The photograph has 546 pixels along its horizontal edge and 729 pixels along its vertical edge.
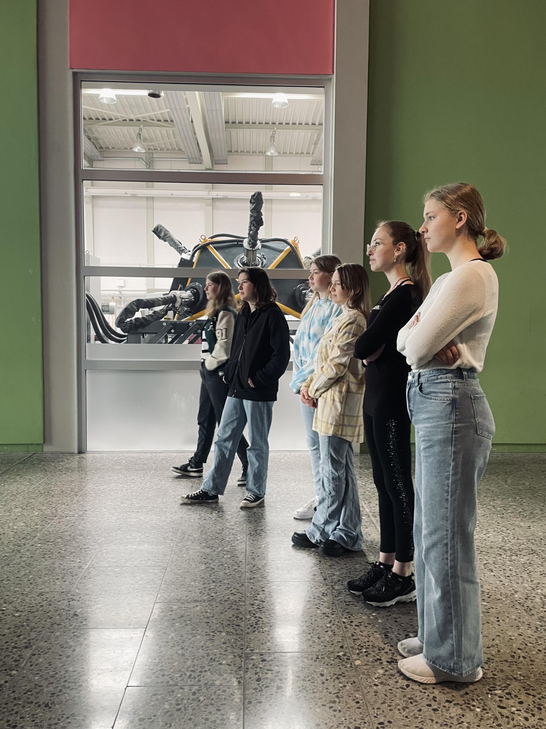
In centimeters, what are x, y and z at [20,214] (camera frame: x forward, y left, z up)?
(530, 225, 134)

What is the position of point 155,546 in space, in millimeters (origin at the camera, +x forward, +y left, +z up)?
(3270, 648, -998)

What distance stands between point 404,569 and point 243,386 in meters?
1.59

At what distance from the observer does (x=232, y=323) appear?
4395 millimetres

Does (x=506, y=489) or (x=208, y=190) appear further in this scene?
(x=208, y=190)

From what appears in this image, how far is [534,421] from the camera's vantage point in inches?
222

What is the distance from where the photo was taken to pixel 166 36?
17.2 feet

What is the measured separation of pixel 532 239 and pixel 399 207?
1.28m

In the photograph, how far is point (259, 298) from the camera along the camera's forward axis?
385 cm

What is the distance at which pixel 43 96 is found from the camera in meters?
5.29

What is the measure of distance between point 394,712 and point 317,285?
217 cm

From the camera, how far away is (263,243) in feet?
18.6

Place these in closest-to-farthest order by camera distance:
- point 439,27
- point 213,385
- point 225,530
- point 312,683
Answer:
point 312,683, point 225,530, point 213,385, point 439,27

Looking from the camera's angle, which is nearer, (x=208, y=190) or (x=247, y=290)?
(x=247, y=290)

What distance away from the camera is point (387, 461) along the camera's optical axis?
2.50 meters

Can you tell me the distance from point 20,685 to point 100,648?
0.31 meters

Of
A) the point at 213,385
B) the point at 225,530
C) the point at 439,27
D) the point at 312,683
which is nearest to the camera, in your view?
the point at 312,683

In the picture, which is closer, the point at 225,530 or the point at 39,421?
the point at 225,530

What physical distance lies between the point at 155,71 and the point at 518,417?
4599mm

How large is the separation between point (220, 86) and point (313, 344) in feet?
10.7

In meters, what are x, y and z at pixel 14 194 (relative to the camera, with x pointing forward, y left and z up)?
(5.29, 2.29, 1.51)

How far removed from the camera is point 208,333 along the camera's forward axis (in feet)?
14.5

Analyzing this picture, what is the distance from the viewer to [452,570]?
1893mm
